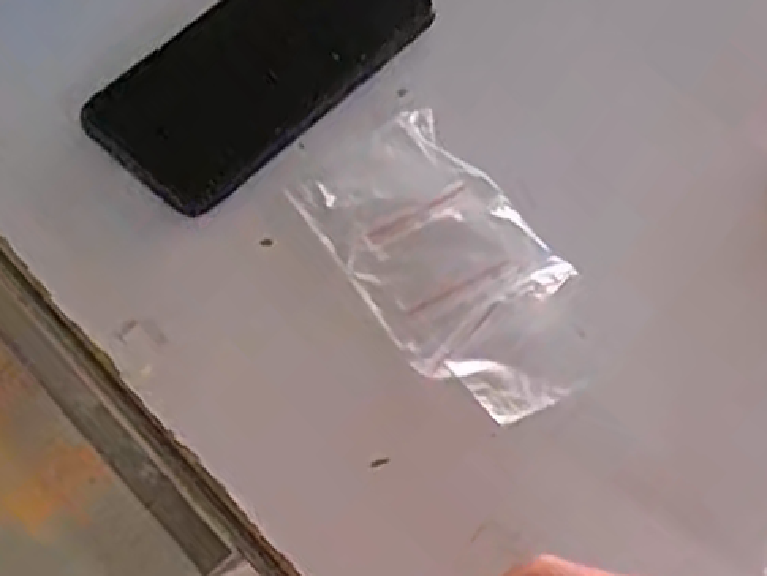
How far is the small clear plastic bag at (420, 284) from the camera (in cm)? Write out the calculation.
Edge pixels: (358, 140), (555, 404)
Physical span ≈ 13.4 cm
Span in pixels = √((555 - 358)² + (404 - 140)²) = 329 px
Focal length ≈ 1070 px
Depth = focal length × physical span / span in pixels = 1070 × 13.4 / 329 = 43.6 cm
